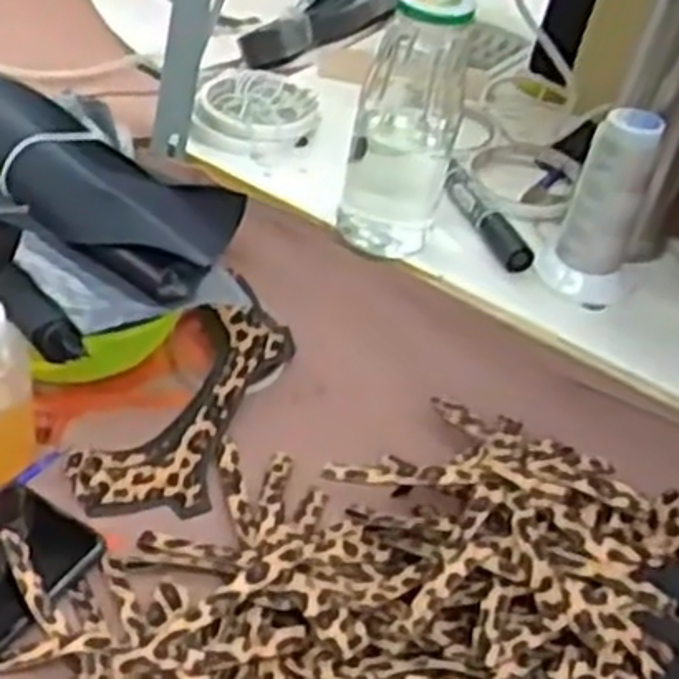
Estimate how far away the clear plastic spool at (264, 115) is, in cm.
85.2
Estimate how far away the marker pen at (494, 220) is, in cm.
76.2
